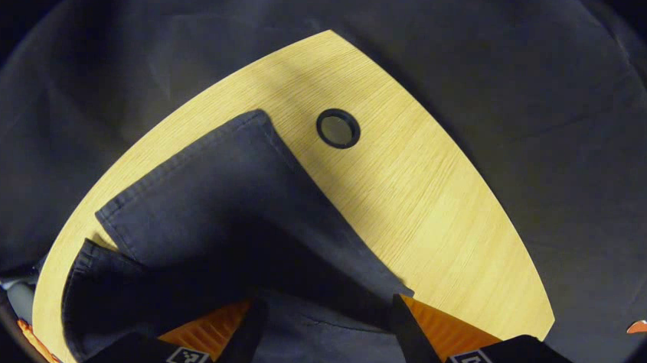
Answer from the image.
Input: Camera distance of the point at 218,85 in millimeters? A rough figure will do. Just the number.
Output: 288
Input: i need the depth for the point at 225,186
Measure in millimeters. A rough figure will do. Just the number.
Output: 253
Input: Of the two, the point at 407,165 and the point at 240,99, which is closest to the camera?
Output: point at 240,99
Input: depth of the point at 426,139
Measure in millimeters. A rough figure will do. Just the number.
Output: 379
Input: Looking at this photo, what's the depth of the point at 168,215 in millimeters? A rough figure will do. Just the number.
Output: 222
Input: Quick one: depth of the point at 410,238 in millimeters? A rough figure will do. Just the number.
Output: 319
